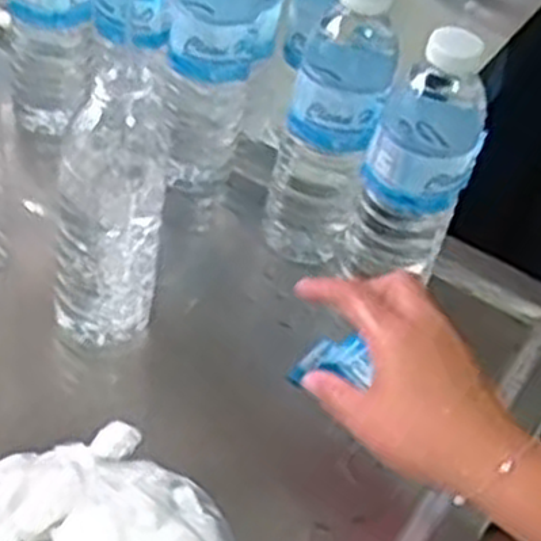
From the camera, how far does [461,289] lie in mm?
745

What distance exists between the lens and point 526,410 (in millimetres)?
685

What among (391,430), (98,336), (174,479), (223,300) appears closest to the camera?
(391,430)

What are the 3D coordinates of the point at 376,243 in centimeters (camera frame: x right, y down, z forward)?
(6.9, -1.8, 68.3)

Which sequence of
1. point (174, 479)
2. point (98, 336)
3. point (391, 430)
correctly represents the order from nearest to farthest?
point (391, 430) < point (174, 479) < point (98, 336)

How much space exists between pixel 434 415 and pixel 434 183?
0.572ft

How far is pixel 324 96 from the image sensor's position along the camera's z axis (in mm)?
651

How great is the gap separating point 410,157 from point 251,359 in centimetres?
17.8

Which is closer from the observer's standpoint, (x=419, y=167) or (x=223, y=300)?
(x=419, y=167)

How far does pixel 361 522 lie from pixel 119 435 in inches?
6.06

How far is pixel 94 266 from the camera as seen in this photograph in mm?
614

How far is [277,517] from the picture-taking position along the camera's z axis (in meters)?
0.606

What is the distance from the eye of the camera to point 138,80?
734 millimetres

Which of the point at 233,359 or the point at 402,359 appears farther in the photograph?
the point at 233,359

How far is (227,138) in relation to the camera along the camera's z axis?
79.0 centimetres

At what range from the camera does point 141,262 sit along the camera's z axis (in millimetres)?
621

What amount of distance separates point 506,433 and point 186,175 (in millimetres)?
356

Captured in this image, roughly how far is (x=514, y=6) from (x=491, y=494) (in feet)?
2.371

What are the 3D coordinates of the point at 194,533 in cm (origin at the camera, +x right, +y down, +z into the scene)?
(-4.0, 13.8, 54.0)

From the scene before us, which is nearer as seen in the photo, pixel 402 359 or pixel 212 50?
pixel 402 359

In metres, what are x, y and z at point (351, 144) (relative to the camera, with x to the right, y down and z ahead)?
(0.052, -0.081, 0.667)

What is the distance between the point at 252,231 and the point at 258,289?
5.3 centimetres

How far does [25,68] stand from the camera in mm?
754
